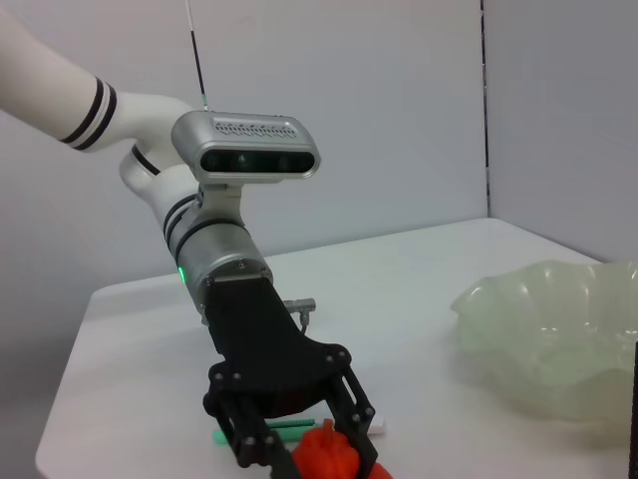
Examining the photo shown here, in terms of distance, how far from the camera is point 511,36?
811 mm

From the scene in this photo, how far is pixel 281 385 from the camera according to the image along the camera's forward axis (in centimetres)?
34.1

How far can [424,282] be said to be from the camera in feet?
2.357

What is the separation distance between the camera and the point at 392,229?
3.062 ft

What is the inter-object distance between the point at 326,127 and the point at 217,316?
52.9 cm

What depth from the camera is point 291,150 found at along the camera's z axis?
0.389 meters

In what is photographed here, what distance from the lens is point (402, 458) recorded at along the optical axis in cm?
41.3

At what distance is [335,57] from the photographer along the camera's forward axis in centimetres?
84.1

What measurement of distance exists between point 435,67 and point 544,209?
0.255m

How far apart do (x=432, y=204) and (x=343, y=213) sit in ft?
0.463

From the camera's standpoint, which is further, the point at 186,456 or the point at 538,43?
the point at 538,43

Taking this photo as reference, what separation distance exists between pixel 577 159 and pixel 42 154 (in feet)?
2.213

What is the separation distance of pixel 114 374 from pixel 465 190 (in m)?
0.589

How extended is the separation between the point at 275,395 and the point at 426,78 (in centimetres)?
65.1

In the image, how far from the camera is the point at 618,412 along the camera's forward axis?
1.331ft

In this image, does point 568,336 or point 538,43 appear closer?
point 568,336

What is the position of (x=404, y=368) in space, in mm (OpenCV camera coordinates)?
(69, 112, 529)

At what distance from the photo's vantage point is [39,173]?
0.799 metres

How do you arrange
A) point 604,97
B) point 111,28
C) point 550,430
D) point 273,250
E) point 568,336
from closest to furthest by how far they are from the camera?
point 550,430
point 568,336
point 604,97
point 111,28
point 273,250

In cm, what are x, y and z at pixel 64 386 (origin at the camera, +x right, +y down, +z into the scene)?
(-24.4, 13.6, 56.9)

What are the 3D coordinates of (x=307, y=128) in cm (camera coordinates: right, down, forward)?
(-2.6, -16.1, 86.4)

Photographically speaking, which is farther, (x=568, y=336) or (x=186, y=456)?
(x=568, y=336)

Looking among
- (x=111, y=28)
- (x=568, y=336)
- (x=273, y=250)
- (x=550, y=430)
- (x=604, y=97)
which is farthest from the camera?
(x=273, y=250)
